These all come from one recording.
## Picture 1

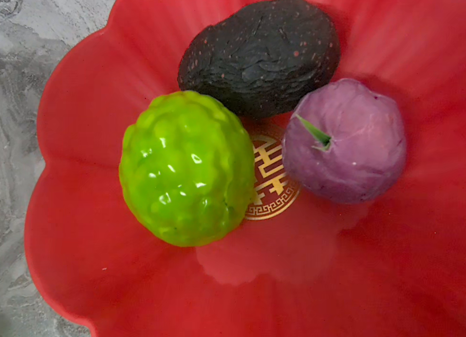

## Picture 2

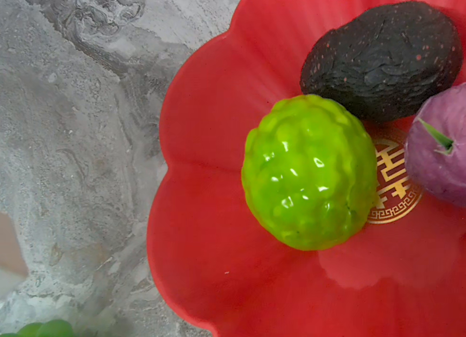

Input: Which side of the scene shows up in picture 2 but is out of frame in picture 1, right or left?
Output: Left
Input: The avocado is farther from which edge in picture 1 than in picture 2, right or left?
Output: Right
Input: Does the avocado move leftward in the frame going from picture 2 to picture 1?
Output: Yes
